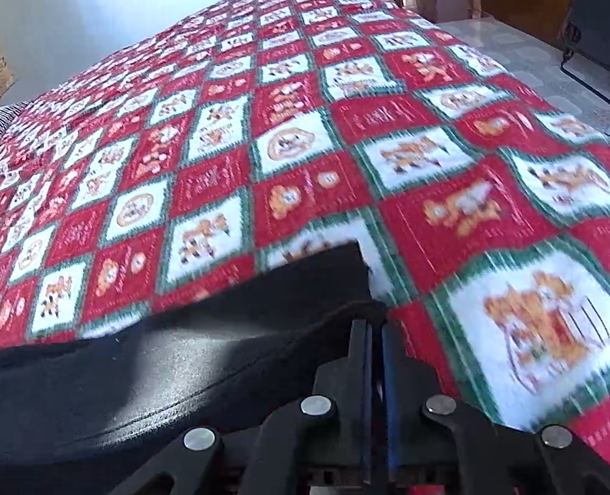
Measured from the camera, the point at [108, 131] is 0.579 meters away.
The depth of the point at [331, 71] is 0.491 meters.
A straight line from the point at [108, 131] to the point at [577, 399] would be 0.704 meters long.
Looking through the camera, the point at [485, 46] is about 1.871 meters away.
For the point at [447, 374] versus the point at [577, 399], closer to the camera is the point at [577, 399].
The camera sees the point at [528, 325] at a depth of 0.140 meters.
